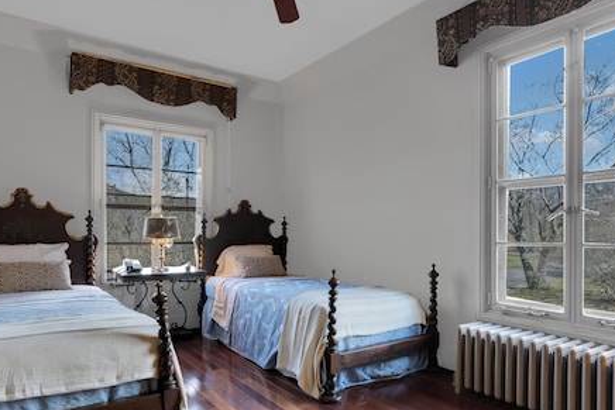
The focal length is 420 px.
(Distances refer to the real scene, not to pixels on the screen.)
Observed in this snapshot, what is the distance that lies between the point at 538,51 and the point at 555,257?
1457mm

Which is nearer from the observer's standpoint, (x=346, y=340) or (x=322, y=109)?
(x=346, y=340)

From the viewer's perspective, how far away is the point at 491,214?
3.24 meters

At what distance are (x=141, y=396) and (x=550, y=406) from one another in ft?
7.72

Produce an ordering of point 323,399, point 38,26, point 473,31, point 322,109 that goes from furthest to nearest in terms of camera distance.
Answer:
point 322,109, point 38,26, point 473,31, point 323,399

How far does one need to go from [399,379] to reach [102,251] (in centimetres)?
318

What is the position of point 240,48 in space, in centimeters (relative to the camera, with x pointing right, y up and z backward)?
(-72, 164, -457)

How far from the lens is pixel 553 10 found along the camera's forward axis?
9.02 feet

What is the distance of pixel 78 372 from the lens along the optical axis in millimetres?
1880

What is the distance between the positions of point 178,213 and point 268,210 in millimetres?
1175

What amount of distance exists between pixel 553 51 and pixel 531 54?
5.7 inches

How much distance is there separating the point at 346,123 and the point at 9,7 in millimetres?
3248

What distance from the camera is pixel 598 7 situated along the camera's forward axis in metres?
2.75

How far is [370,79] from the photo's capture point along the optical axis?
171 inches

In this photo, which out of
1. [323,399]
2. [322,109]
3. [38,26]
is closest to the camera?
[323,399]

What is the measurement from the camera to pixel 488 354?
8.99 ft

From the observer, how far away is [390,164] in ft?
13.3

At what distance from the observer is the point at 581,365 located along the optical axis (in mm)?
2350

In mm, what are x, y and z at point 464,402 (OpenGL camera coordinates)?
(1062, -1339, -2755)

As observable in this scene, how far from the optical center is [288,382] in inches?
122

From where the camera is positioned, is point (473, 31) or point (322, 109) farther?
point (322, 109)

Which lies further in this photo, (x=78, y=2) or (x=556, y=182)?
(x=78, y=2)

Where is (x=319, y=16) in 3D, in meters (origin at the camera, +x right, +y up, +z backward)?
(0.10, 1.68, -3.92)
